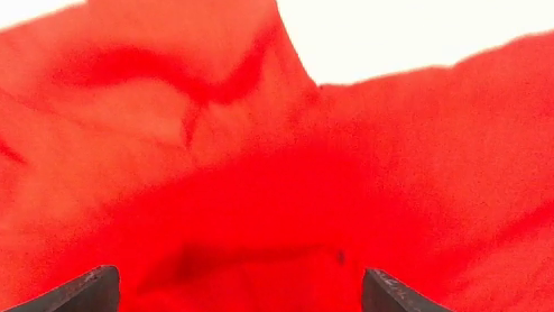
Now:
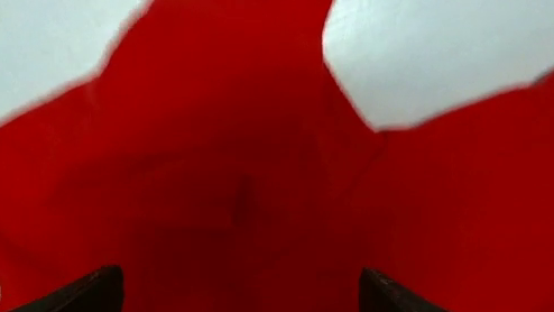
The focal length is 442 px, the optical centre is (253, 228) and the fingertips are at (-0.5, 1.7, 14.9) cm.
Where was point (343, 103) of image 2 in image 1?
[289, 51]
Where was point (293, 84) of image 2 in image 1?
[246, 23]
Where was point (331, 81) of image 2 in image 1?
[279, 27]
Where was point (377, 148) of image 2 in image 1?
[317, 99]
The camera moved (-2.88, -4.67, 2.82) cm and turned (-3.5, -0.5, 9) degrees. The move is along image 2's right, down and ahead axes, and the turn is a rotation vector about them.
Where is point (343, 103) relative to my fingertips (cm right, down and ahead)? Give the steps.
Same point in image 1: (289, 51)
Lens distortion: small
Without the rotation = (289, 51) rotated by (3.5, 0.5, -9) degrees = (263, 15)
Disparity in y = 15 - 103 = -88 px
Pixels from centre = 15 - 228 = -213 px
Depth = (focal length * move down - pixels from centre * move ahead) / disparity = (442 * (-4.67) - (-213) * 2.82) / (-88) = (-2064.14 - (-600.66)) / (-88) = -1463.48 / (-88) = 16.6 cm
Right of the camera = (x - centre x) * depth / focal length = (343 - 253) * 16.6 / 442 = 3.4 cm
Down from the camera = (y - centre y) * depth / focal length = (103 - 228) * 16.6 / 442 = -4.7 cm
Offset = (right, down, depth) - fingertips = (3.4, -4.7, 16.6) - (-0.5, 1.7, 14.9) = (3.9, -6.4, 1.7) cm
Between the fingers? no
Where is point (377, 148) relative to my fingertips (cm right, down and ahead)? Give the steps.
Same point in image 1: (317, 99)
Lens distortion: small
Without the rotation = (317, 99) rotated by (3.5, 0.5, -9) degrees = (299, 60)
Disparity in y = 60 - 148 = -88 px
Pixels from centre = 60 - 228 = -168 px
Depth = (focal length * move down - pixels from centre * move ahead) / disparity = (442 * (-4.67) - (-168) * 2.82) / (-88) = (-2064.14 - (-473.76)) / (-88) = -1590.38 / (-88) = 18.1 cm
Right of the camera = (x - centre x) * depth / focal length = (377 - 253) * 18.1 / 442 = 5.1 cm
Down from the camera = (y - centre y) * depth / focal length = (148 - 228) * 18.1 / 442 = -3.3 cm
Offset = (right, down, depth) - fingertips = (5.1, -3.3, 18.1) - (-0.5, 1.7, 14.9) = (5.6, -5.0, 3.2) cm
Between the fingers? no
